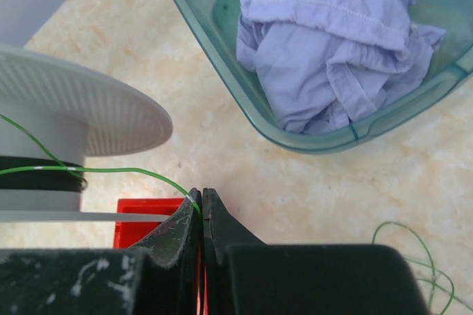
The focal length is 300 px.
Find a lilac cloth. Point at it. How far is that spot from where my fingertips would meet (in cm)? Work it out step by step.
Where the fingertips would meet: at (203, 193), depth ≈ 14.9 cm
Lilac cloth: at (335, 49), depth ≈ 31.4 cm
Ahead = object depth - fingertip depth = 31.4 - 14.9 = 16.5 cm
Right of the fingertips ≈ 13.6 cm
Down from the fingertips ≈ -13.0 cm
Total distance = √(ahead² + right² + down²) = √(16.5² + 13.6² + (-13.0)²) = 25.0 cm
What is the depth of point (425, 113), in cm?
32.6
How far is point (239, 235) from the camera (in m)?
0.085
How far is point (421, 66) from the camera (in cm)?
30.6
